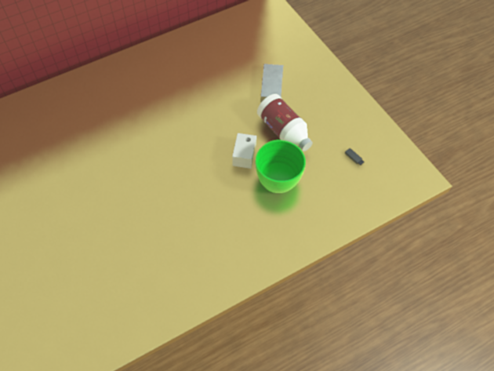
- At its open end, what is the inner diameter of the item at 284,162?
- 10.4 cm
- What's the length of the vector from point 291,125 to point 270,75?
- 19.7 cm
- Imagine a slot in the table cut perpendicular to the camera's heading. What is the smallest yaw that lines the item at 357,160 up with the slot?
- 49°
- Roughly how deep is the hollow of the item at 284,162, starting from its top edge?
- 6.9 cm
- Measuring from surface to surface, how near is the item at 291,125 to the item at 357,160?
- 8.3 cm
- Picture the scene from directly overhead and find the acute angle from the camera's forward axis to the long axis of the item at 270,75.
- 3°
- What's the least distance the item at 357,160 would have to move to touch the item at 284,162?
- 12.5 cm
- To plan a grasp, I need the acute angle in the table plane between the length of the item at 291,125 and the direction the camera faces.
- 38°
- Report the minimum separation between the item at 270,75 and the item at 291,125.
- 1.3 cm
